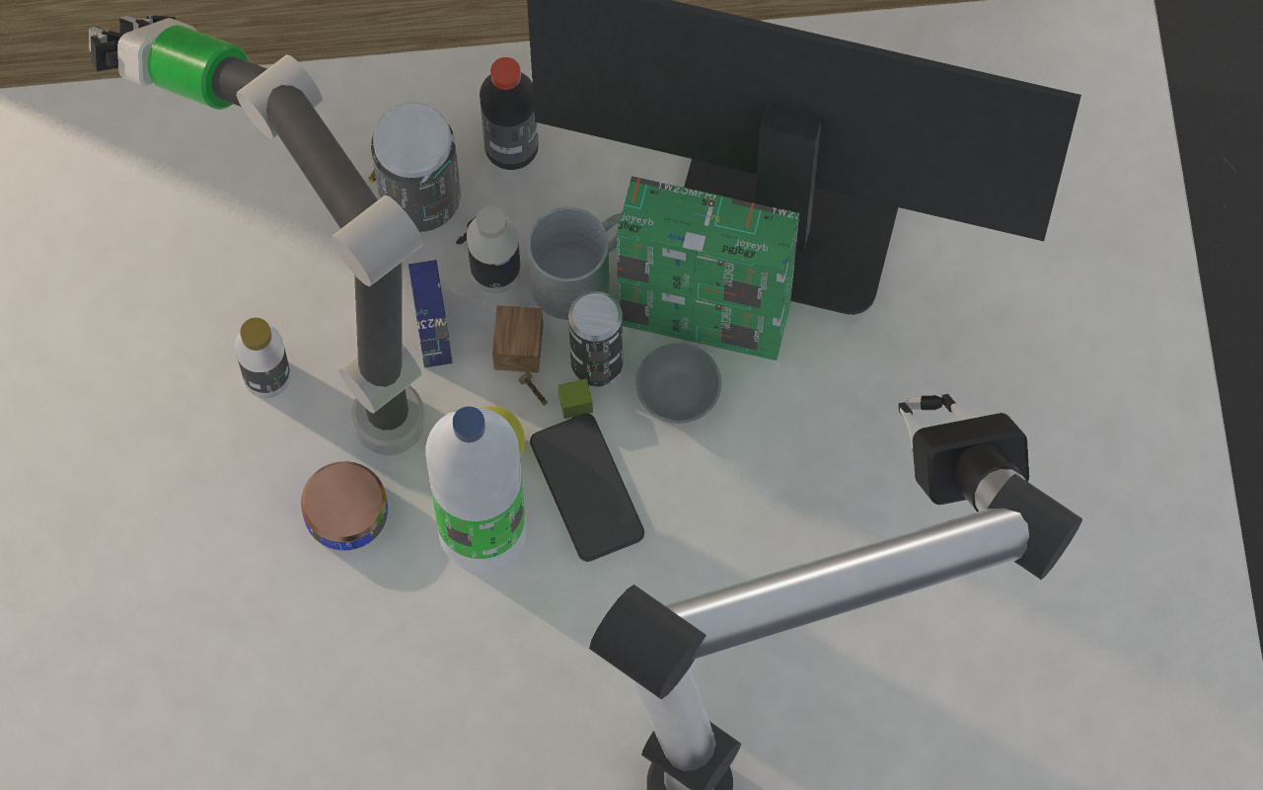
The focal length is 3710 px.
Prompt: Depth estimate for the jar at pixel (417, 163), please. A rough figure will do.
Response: Around 3.7 m

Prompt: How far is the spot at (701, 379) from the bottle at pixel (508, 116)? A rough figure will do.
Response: Around 0.3 m

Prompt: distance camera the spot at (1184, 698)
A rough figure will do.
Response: Around 3.6 m

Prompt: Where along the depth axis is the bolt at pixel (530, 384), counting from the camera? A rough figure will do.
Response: Around 3.8 m

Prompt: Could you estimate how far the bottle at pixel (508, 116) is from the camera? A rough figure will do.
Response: Around 3.7 m

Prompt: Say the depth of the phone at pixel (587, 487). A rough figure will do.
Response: Around 3.7 m

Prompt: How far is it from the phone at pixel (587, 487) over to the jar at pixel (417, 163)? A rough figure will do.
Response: Around 0.4 m

